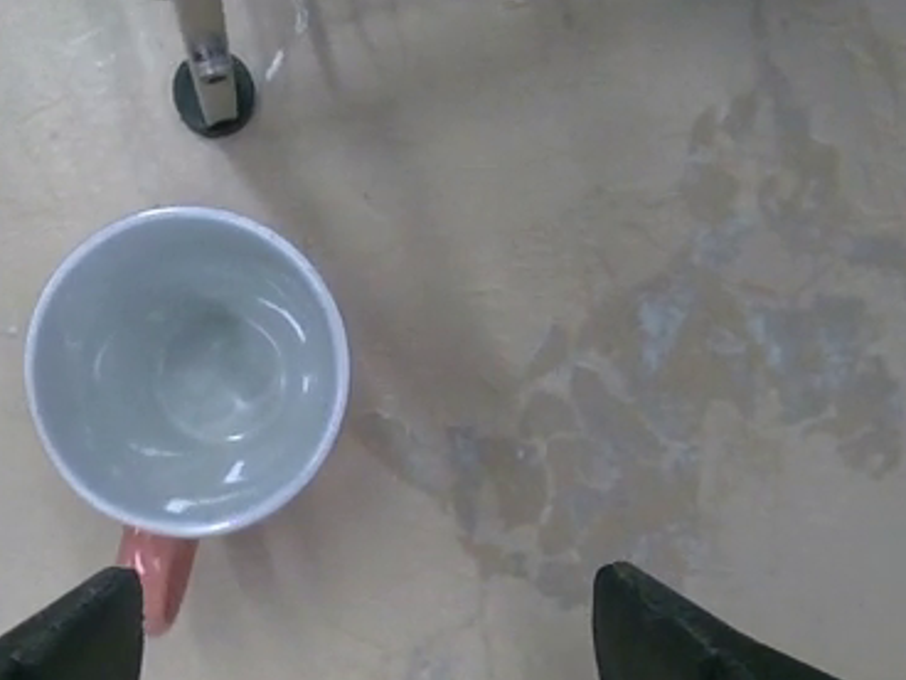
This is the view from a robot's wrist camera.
[request] Can you tell me if the cup at (185, 356) is too wide for a gripper that opens to 28 millimeters?
[reply] yes
[request] Right or left: which way would the cup at (185, 356) need to move to be horizontally centred in the frame?
[reply] right
[request] With the gripper camera fixed, should the handle at (163, 562) be shifted right or left to centre it horizontally?
[reply] right
[request] Up or down in the image: which way must the cup at (185, 356) move to reach the handle at (163, 562)?
[reply] down
